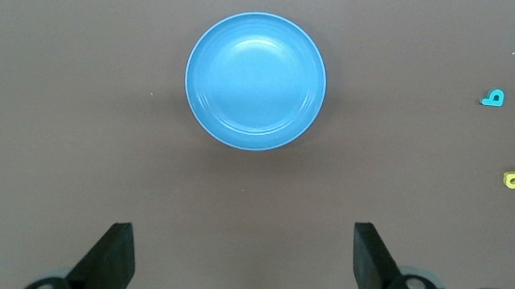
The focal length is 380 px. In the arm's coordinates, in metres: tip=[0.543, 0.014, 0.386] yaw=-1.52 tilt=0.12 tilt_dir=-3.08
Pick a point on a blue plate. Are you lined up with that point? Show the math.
Blue plate: pixel (256, 70)
Where the gripper would land: (260, 76)
Gap right in the image ~ -0.007 m
Gap up in the image ~ 0.008 m
Image right, in the arm's axes = (cos(yaw), sin(yaw)) = (cos(-1.52), sin(-1.52)) = (0.051, -0.999)
Image up, in the arm's axes = (-sin(yaw), cos(yaw)) = (0.999, 0.051)
Move = gap right * image right + gap up * image up = -0.007 * (0.051, -0.999) + 0.008 * (0.999, 0.051) = (0.008, 0.007) m
New position = tip + move = (0.543, 0.014) + (0.008, 0.007) = (0.551, 0.021) m
Length of the move = sqrt(0.008**2 + 0.007**2) = 0.011 m
Lined up (within 0.02 m)? 0.011 < 0.02, so yes
